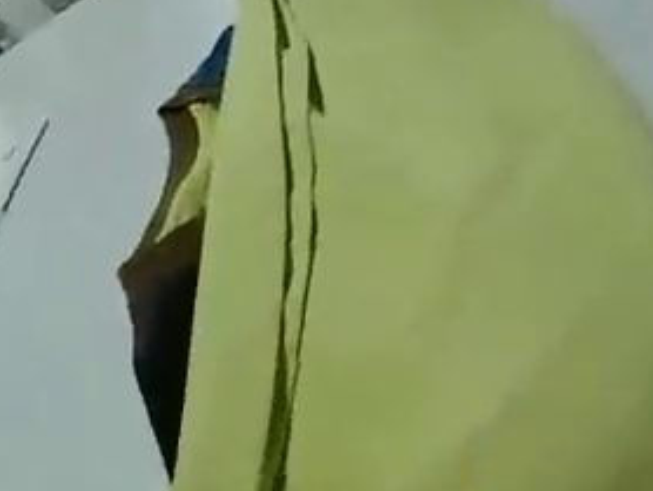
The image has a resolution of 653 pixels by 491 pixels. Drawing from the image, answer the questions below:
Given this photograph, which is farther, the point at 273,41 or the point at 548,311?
the point at 273,41

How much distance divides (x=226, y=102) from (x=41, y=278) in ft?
0.438

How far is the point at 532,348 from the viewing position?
0.127 m

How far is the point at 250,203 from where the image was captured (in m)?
0.181

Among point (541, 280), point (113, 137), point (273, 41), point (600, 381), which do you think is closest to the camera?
point (600, 381)

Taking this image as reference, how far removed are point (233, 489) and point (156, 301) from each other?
3.40 inches

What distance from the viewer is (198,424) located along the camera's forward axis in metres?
0.130

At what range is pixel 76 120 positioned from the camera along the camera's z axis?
33.9 centimetres

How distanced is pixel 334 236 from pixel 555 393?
0.088m

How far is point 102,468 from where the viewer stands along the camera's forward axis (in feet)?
0.479

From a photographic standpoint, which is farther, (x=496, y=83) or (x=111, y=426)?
(x=496, y=83)

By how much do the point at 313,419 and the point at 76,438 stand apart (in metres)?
0.097

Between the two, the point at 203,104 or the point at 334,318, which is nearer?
the point at 334,318

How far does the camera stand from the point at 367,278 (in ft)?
0.510

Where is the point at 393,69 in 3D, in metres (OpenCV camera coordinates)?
(0.035, -0.082, 0.221)

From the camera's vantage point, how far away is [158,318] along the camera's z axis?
17.3 centimetres

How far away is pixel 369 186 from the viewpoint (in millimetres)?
180

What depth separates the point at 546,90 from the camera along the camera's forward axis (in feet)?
0.608

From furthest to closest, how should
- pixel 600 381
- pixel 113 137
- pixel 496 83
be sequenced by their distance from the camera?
pixel 113 137
pixel 496 83
pixel 600 381

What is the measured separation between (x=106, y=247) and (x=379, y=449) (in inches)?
6.54

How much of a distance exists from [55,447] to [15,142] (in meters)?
0.328

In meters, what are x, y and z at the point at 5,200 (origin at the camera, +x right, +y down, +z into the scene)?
(-0.228, -0.042, 0.306)

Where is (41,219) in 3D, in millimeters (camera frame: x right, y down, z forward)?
(-171, -22, 267)
